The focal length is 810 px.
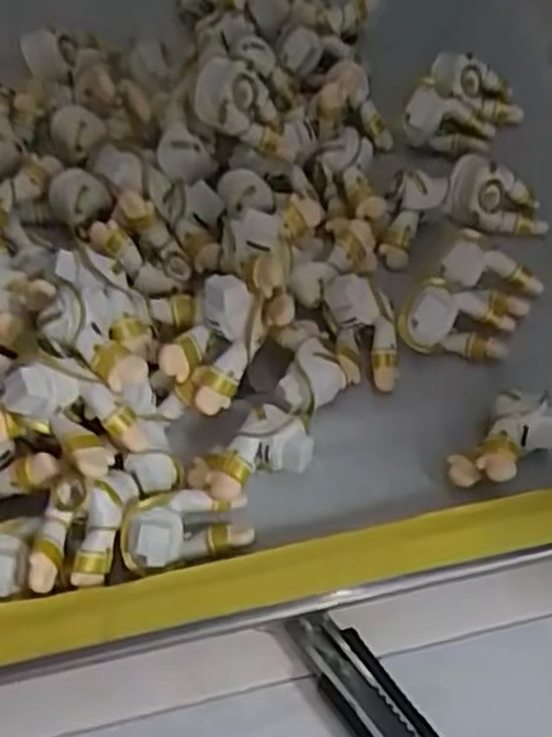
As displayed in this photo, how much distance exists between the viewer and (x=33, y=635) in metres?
0.170

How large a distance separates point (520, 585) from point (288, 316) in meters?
0.091

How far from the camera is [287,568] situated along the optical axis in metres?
0.177

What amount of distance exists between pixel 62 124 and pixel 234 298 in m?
0.097

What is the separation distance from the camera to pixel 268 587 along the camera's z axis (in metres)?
0.174

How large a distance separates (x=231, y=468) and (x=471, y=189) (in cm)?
11.6

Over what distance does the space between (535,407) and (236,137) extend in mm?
119

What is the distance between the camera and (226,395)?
205mm

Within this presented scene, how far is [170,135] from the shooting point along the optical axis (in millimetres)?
253

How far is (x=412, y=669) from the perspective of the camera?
181 millimetres

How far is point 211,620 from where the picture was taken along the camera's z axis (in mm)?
169

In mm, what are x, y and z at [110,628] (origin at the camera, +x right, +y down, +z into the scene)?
(-36, 56, 170)

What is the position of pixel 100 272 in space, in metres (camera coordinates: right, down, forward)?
(-0.043, -0.022, 0.213)

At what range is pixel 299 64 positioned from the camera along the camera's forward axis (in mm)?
288

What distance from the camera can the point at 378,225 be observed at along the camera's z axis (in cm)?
25.6

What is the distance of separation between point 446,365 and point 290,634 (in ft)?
0.297

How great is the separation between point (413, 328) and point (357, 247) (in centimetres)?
2.9

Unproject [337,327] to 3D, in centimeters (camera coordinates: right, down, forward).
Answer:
(1.8, -1.0, 23.3)
